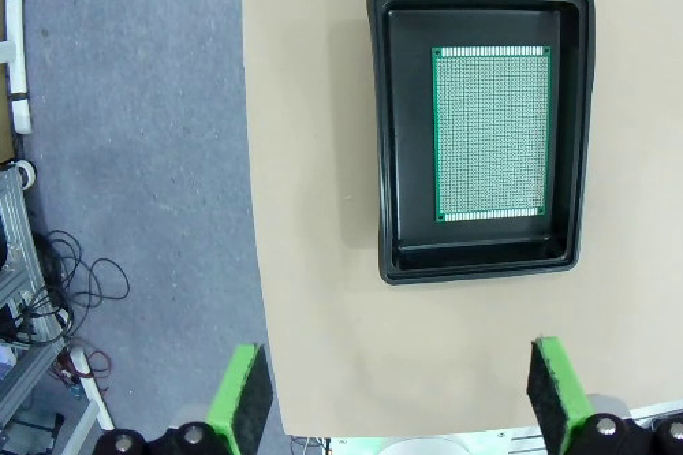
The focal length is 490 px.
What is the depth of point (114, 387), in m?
1.452
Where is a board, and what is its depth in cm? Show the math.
Pixel: (493, 134)
Edge pixels: (491, 47), (495, 218)
Span in the image = √((495 − 491)² + (218 − 47)²) = 171 px
Real span ≈ 11.9 cm
Depth = focal length × real span ÷ span in the image = 490 × 11.9 ÷ 171 = 34.1 cm
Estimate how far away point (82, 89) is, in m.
1.095
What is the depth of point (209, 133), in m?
1.167
